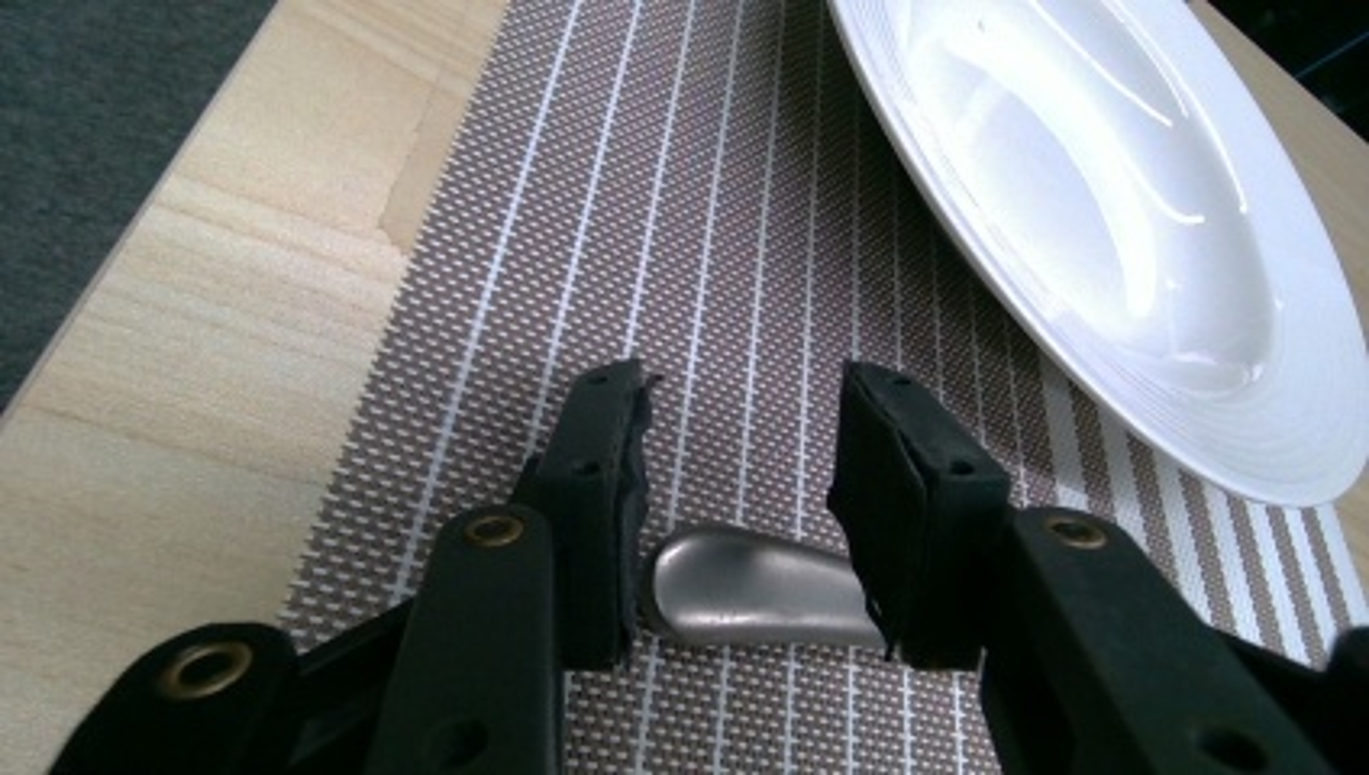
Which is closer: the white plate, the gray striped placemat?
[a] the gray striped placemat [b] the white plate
[a]
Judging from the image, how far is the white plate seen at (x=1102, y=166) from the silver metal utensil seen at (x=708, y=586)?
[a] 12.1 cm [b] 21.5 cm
[b]
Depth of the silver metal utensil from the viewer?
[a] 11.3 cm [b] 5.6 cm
[a]
